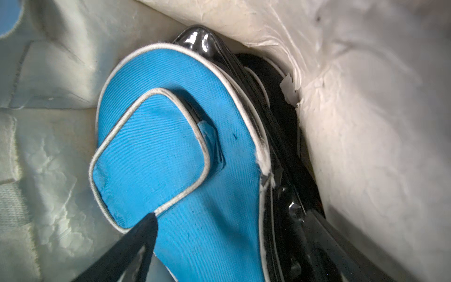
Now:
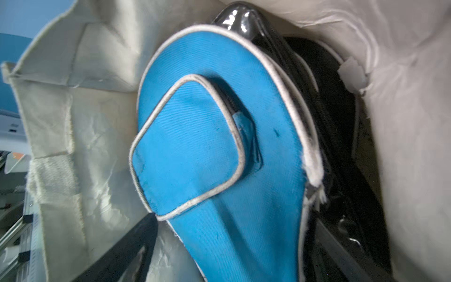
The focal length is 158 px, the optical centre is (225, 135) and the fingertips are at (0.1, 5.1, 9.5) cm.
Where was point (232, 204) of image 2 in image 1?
[201, 202]
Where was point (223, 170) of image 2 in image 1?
[190, 173]
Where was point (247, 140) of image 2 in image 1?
[211, 144]
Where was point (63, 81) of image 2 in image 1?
[5, 104]
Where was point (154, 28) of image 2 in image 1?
[109, 45]
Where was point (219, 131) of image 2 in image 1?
[186, 138]
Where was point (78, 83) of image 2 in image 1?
[23, 104]
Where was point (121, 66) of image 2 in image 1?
[74, 82]
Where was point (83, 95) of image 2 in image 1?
[31, 116]
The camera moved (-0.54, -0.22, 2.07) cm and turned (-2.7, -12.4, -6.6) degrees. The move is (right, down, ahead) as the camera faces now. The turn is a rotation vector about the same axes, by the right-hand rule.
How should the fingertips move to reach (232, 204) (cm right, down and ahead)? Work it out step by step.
Same point in image 1: (201, 202)
Lens distortion: small
With the camera's turn undone = (201, 202) rotated by (2.7, 12.4, 6.6) degrees = (229, 191)
Disparity in y = 191 - 204 = -13 px
Pixels from centre = 191 - 135 = 56 px
Depth = (focal length * move down - pixels from centre * move ahead) / disparity = (158 * (-0.22) - 56 * 2.07) / (-13) = (-34.76 - 115.92) / (-13) = -150.68 / (-13) = 11.6 cm
Right of the camera ≈ 0.5 cm
Down from the camera ≈ 4.7 cm
From the fingertips = (right, down, depth) - fingertips = (0.5, 4.7, 11.6) - (0.1, 5.1, 9.5) = (0.4, -0.4, 2.1) cm
Between the fingers? no
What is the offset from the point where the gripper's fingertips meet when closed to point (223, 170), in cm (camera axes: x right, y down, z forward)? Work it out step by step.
Same point in image 1: (190, 173)
Lens distortion: small
With the camera's turn undone = (190, 173) rotated by (2.7, 12.4, 6.6) degrees = (221, 162)
Disparity in y = 162 - 170 = -8 px, too small to triangulate
Depth by eye ≈ 10.7 cm
Right of the camera ≈ -0.1 cm
Down from the camera ≈ 2.2 cm
From the fingertips = (right, down, depth) - fingertips = (-0.1, 2.2, 10.7) - (0.1, 5.1, 9.5) = (-0.2, -2.9, 1.2) cm
Between the fingers? no
